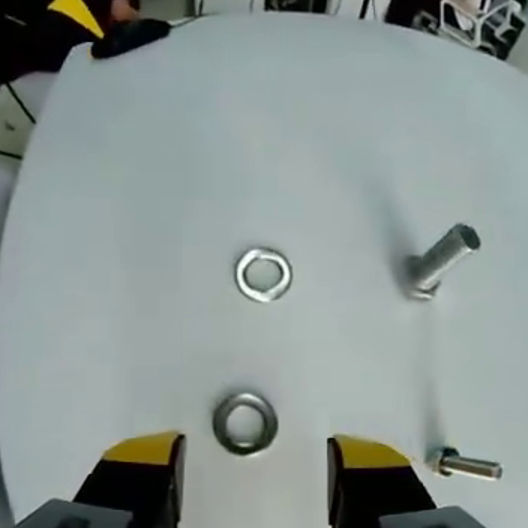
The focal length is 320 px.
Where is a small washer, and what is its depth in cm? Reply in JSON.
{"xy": [246, 399], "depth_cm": 16.8}
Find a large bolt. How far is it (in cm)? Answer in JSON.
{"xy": [426, 270], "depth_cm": 16.4}
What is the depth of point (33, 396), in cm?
16.7
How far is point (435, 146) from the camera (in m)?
0.236
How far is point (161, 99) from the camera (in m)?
0.249
